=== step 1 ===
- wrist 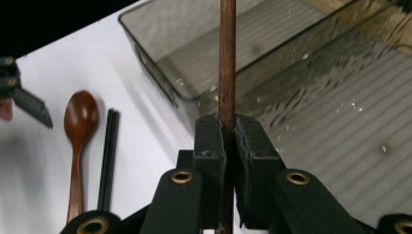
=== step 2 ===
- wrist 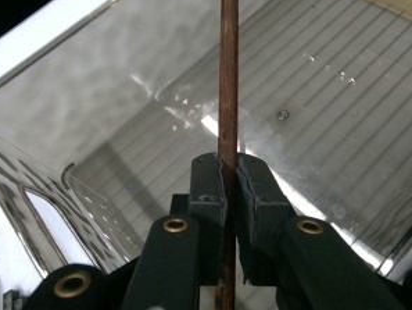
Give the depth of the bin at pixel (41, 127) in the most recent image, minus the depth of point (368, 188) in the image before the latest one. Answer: -0.051 metres
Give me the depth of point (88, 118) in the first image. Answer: 0.286 metres
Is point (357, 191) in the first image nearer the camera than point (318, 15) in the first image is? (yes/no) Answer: yes
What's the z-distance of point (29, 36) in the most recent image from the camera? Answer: 0.258 metres
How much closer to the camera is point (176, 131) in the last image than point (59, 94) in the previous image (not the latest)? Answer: 0.145 metres
